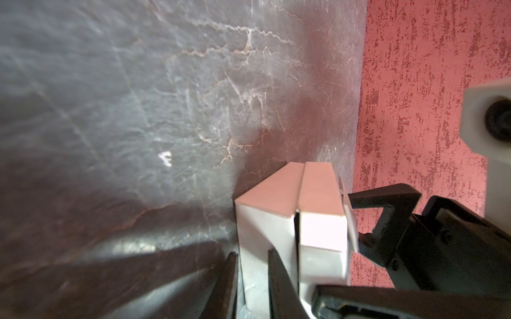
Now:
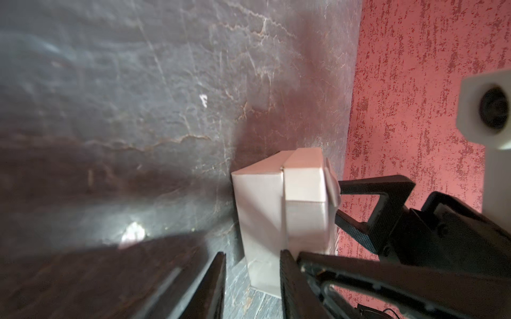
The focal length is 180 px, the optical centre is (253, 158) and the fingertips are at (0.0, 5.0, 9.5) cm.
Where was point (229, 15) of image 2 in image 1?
[195, 38]
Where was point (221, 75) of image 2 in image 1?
[190, 118]
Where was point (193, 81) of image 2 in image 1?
[146, 140]
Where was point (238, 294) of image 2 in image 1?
out of view
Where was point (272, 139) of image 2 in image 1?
[268, 169]
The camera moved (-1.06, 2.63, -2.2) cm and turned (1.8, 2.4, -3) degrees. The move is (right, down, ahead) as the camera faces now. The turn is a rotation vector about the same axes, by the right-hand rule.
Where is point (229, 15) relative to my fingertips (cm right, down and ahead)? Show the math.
In image 1: (195, 38)
Lens distortion: small
With the camera's turn undone = (195, 38) rotated by (-1.8, -2.4, 3) degrees = (194, 41)
Parallax in x = 194 - 229 = -35 px
Pixels from centre = 194 - 253 = -59 px
Depth = (focal length * move right - pixels from centre * move ahead) / parallax = (180 * (-1.06) - (-59) * (-2.2)) / (-35) = (-190.8 - 129.8) / (-35) = -320.6 / (-35) = 9.2 cm
Right of the camera ~ -1.3 cm
Down from the camera ~ -6.8 cm
Offset = (right, down, depth) - fingertips = (-1.3, -6.8, 9.2) - (0.0, 5.0, 9.5) = (-1.3, -11.8, -0.3) cm
Would closing now pinch that exact spot? no
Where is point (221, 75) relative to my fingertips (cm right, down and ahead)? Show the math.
In image 1: (190, 118)
Lens distortion: small
With the camera's turn undone = (190, 118) rotated by (-1.8, -2.4, 3) degrees = (184, 120)
Parallax in y = 120 - 75 = 45 px
Pixels from centre = 120 - 158 = -38 px
Depth = (focal length * move down - pixels from centre * move ahead) / parallax = (180 * 2.63 - (-38) * (-2.2)) / 45 = (473.4 - 83.6) / 45 = 389.8 / 45 = 8.7 cm
Right of the camera ~ -1.6 cm
Down from the camera ~ -3.7 cm
Offset = (right, down, depth) - fingertips = (-1.6, -3.7, 8.7) - (0.0, 5.0, 9.5) = (-1.6, -8.7, -0.8) cm
Would closing now pinch that exact spot? no
